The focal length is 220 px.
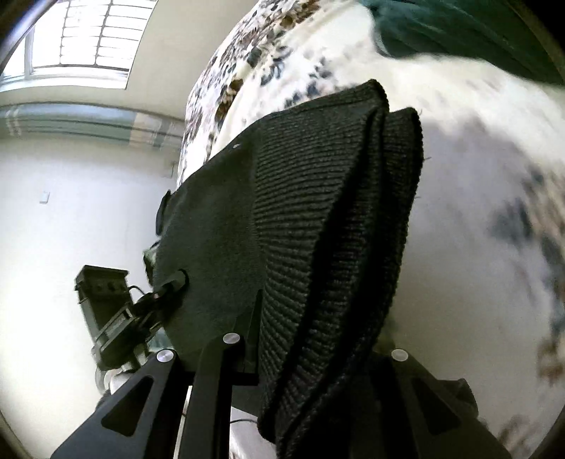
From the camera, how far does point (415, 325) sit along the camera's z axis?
0.148m

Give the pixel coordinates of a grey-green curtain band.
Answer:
(77,119)

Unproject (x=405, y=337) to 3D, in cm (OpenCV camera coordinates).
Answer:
(10.7, 8.4, 15.3)

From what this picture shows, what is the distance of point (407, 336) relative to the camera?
0.151 m

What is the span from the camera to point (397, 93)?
163mm

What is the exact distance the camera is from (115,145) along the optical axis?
1.469 m

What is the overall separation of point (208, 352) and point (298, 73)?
0.364m

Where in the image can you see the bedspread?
(476, 197)

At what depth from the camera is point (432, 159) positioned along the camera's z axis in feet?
0.477

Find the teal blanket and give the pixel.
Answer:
[459, 31]

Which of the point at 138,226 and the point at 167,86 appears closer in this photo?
the point at 167,86

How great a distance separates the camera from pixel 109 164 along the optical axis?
4.769 ft

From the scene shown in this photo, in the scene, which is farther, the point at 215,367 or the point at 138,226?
the point at 138,226

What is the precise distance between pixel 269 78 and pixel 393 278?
409 millimetres

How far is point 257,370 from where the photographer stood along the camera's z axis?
6.9 centimetres

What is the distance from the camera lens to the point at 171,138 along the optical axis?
1.548 metres

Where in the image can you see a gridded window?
(88, 35)

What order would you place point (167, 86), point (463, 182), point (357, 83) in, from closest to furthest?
point (463, 182), point (357, 83), point (167, 86)

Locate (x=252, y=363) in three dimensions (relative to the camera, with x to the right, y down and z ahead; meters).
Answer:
(-0.011, 0.046, 0.071)

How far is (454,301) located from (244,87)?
1.660ft

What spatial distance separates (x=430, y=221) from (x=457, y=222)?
2.5 cm
